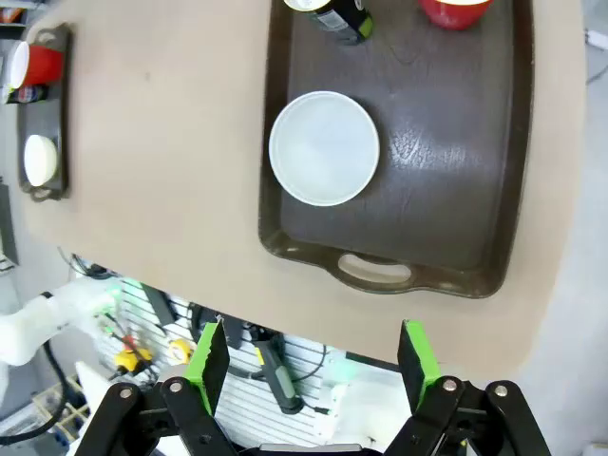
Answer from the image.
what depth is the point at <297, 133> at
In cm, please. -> about 35.8 centimetres
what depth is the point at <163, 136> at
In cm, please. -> about 46.4 centimetres
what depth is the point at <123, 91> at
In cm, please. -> about 47.2 centimetres
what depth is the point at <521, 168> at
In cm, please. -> about 28.7 centimetres
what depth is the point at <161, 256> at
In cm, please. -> about 53.3 centimetres
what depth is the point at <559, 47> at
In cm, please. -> about 25.0 centimetres
